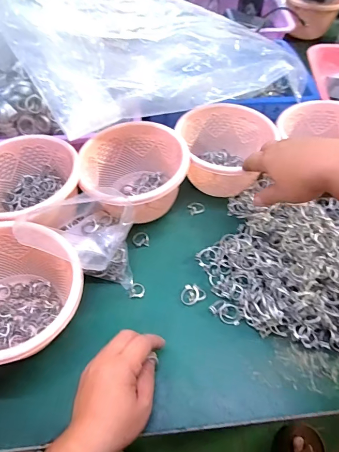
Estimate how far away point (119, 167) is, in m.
0.426
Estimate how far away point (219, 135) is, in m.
0.471
